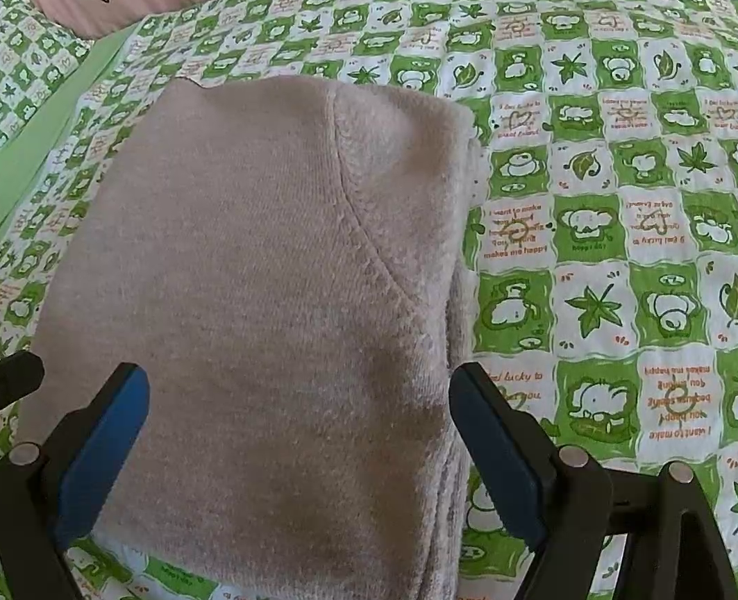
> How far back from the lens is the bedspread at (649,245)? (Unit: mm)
around 182 millimetres
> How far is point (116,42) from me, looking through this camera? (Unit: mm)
around 474 millimetres
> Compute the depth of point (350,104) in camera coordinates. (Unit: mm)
around 224 millimetres
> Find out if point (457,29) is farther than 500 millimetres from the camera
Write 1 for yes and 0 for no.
0
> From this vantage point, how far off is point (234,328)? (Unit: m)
around 0.169 metres
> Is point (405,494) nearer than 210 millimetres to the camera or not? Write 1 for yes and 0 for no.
1
